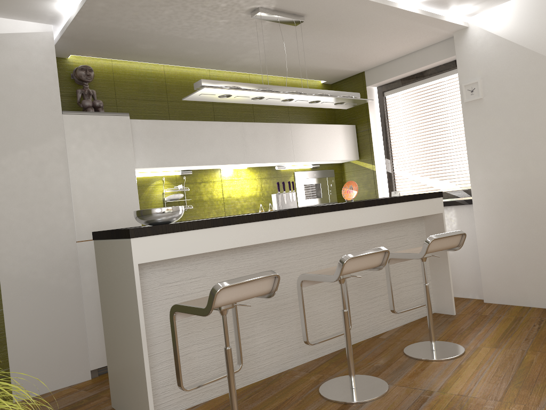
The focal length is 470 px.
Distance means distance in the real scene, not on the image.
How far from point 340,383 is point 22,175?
8.75 feet

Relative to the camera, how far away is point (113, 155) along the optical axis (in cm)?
387

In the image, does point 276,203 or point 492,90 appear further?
point 276,203

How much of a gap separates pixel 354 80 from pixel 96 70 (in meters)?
3.06

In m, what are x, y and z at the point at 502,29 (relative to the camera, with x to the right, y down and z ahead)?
(2.08, -1.59, 4.29)

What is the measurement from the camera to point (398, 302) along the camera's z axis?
13.7 feet

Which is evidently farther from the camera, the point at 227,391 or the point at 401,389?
the point at 227,391

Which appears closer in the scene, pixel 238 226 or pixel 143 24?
pixel 238 226

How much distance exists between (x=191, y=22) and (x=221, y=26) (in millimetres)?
269

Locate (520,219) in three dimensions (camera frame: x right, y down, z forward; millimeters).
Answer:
(2250, 129, 4305)

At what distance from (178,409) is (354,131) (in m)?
4.03

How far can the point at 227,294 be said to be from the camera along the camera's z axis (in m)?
2.17

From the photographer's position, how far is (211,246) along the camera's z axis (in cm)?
283

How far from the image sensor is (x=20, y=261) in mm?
3408

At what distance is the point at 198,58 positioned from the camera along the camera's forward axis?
180 inches

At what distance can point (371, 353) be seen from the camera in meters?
3.51

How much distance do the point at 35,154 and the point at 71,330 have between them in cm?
135

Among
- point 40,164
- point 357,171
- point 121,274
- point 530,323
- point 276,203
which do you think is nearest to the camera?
point 121,274

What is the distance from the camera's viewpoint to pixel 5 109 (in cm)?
342

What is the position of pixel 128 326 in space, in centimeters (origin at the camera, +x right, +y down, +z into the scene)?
(-82, 69, 268)

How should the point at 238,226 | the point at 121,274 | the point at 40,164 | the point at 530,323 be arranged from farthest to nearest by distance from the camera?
the point at 530,323 > the point at 40,164 > the point at 238,226 > the point at 121,274

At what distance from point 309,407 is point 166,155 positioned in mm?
2555

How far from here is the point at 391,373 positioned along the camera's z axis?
307 cm
